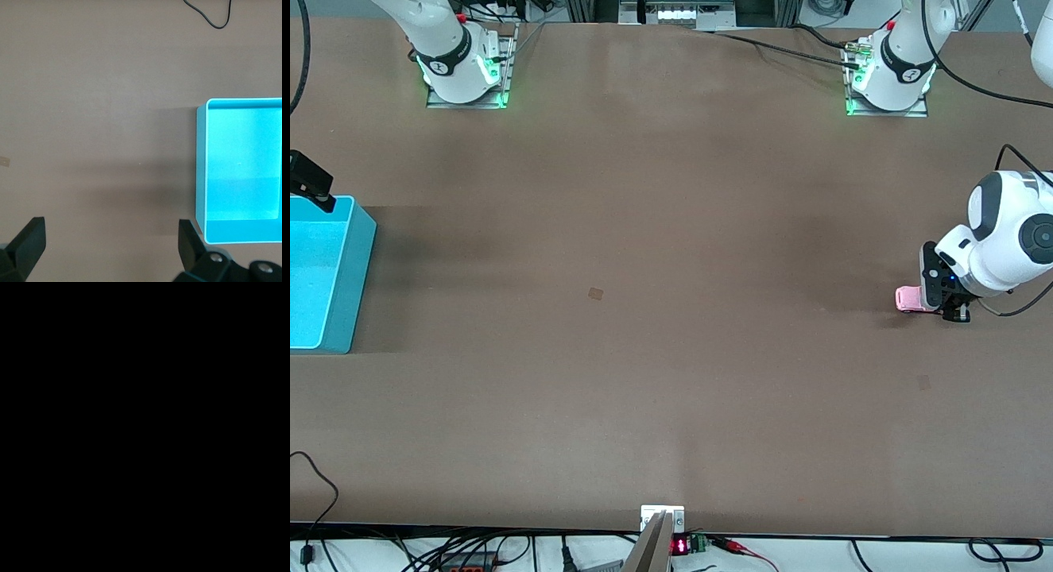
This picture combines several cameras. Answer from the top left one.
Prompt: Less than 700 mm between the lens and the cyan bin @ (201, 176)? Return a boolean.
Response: True

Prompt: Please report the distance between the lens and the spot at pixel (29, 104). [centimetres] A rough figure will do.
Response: Roughly 56 cm.

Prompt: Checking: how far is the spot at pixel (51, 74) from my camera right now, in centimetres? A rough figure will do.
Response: Approximately 56 cm.

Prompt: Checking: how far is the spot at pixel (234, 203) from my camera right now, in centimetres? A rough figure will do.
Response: Its depth is about 60 cm.

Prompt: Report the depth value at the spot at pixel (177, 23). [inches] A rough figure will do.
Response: It's about 22 in away.

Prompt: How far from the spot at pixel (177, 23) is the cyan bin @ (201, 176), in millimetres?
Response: approx 379 mm

